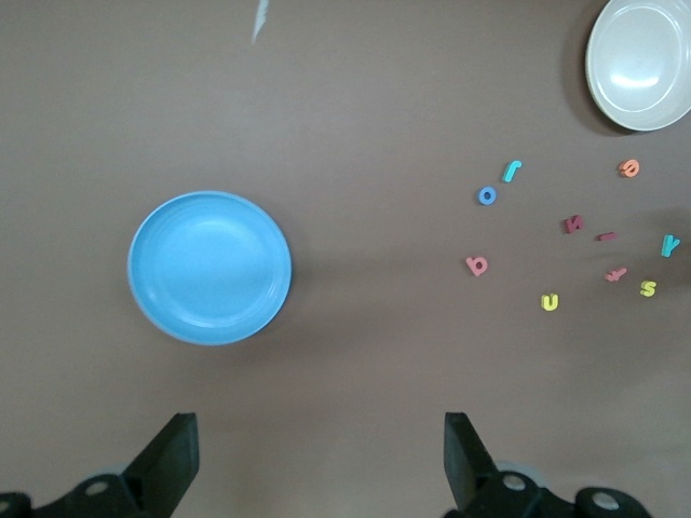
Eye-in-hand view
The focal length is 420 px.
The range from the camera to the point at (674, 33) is 0.593 m.
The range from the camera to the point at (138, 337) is 0.549 m.
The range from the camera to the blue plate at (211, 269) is 0.545 m.
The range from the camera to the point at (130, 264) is 0.502 m.
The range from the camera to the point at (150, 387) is 0.564 m.
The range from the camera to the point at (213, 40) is 0.500 m.
